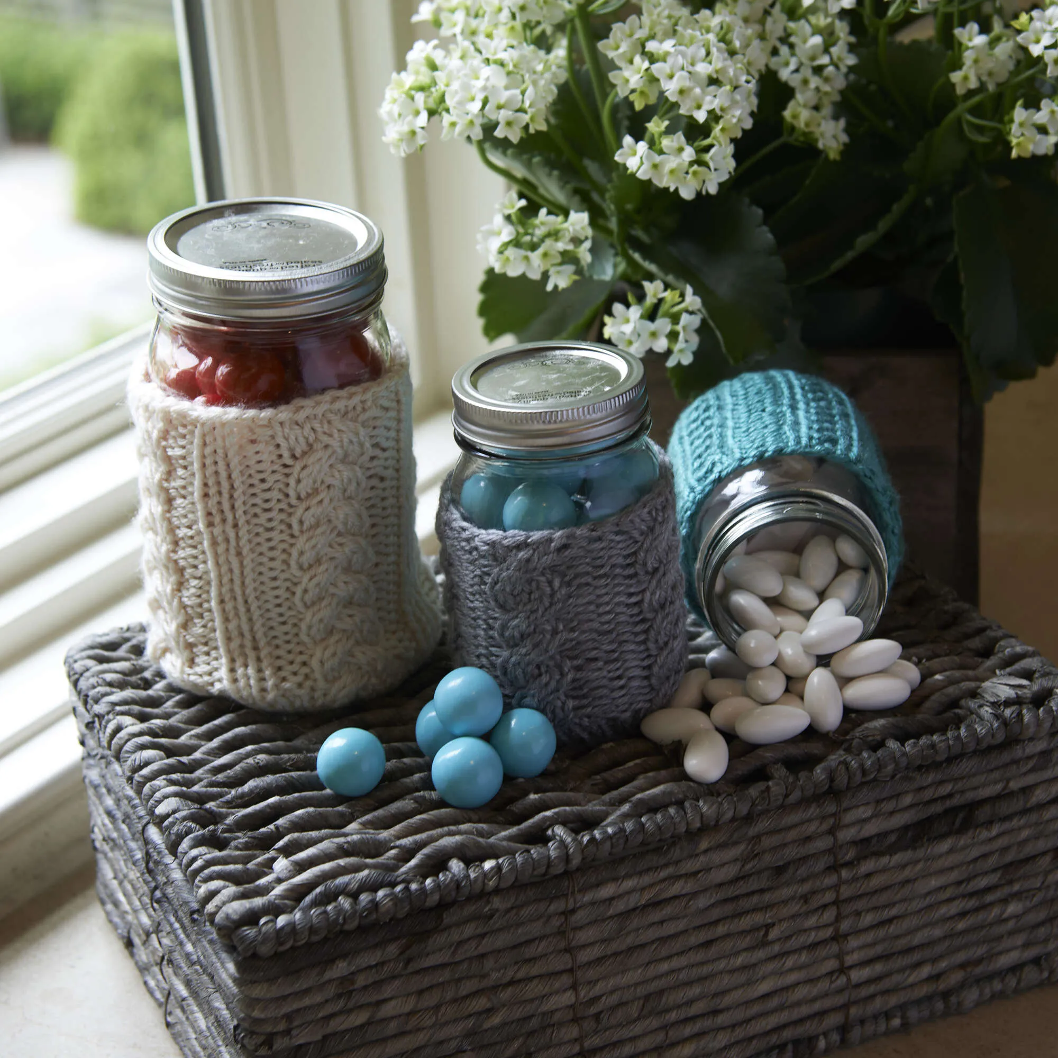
breadth of the scattered blue candy at x=467, y=701 (mm) ... 25
breadth of the white jordan almond at x=865, y=657 (mm) ... 12
camera range to the pile of white candy at x=784, y=657 (mm) ... 799
the cream cable knit cozy at x=284, y=544 aperture needed (mm) ... 115
max dimension of the silver metal jar lid at x=265, y=259 (mm) ... 86
